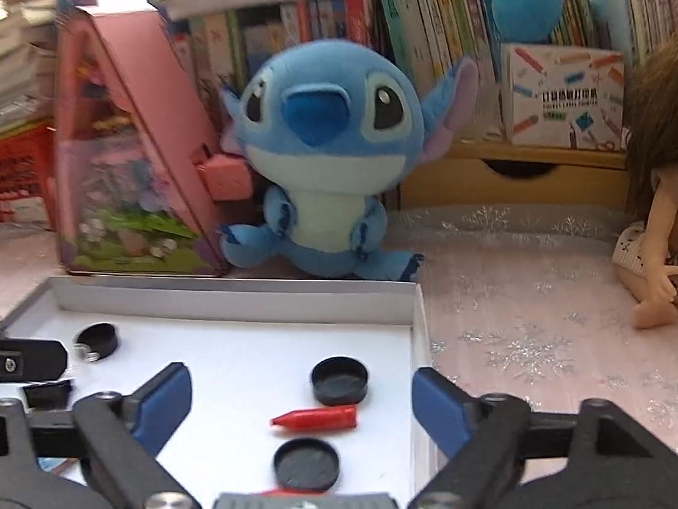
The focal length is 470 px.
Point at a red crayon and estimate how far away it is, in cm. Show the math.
Pixel: (315, 419)
Endpoints: (270, 423), (357, 417)
Size in pixels = √((357 - 270)² + (423 - 417)²) = 87 px
Physical size ≈ 4.6 cm
Distance from the camera = focal length × physical size / size in pixels = 470 × 4.6 / 87 = 24.9 cm
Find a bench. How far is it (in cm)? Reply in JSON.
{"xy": [592, 362], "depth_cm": 26.0}
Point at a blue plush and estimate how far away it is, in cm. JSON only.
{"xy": [321, 162], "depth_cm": 32.9}
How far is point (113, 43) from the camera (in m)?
0.32
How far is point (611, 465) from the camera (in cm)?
5.7
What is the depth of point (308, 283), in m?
0.32
